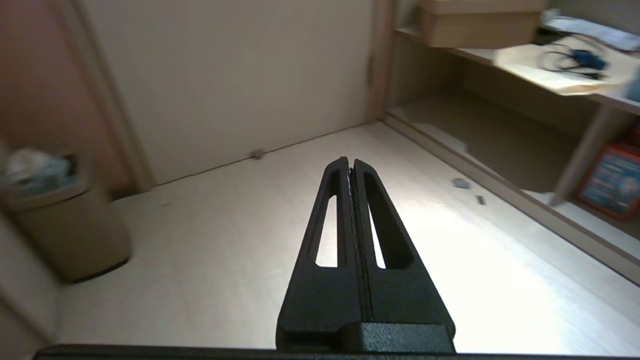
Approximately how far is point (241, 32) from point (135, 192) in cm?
67.5

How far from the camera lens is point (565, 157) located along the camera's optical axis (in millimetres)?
1178

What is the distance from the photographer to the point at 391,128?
147.6 cm

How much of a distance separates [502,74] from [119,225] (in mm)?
1590

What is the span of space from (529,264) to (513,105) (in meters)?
0.81

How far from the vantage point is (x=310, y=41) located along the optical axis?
3.826ft

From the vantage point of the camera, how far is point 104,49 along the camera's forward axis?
89.4cm

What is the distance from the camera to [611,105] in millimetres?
771

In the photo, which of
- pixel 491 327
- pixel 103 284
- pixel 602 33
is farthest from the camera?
pixel 602 33

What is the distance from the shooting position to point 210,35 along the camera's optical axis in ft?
3.31

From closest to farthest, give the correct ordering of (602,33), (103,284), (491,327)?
(491,327) < (103,284) < (602,33)

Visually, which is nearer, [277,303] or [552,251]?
[277,303]

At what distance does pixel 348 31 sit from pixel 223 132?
59.2cm

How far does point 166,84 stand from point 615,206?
139.7cm

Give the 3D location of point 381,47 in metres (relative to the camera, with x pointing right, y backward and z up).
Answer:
(0.240, -1.298, 0.541)

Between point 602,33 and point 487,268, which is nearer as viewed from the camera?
point 487,268

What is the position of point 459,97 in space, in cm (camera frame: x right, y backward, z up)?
(64.7, -152.6, 40.1)

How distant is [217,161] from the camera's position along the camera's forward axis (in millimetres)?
1266

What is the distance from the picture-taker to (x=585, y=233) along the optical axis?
36.64 inches

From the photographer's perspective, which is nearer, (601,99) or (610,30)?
(601,99)

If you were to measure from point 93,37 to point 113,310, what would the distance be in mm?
718

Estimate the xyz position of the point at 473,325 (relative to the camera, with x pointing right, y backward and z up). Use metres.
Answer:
(0.366, -0.775, -0.343)

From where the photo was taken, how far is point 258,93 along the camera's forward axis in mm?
1194
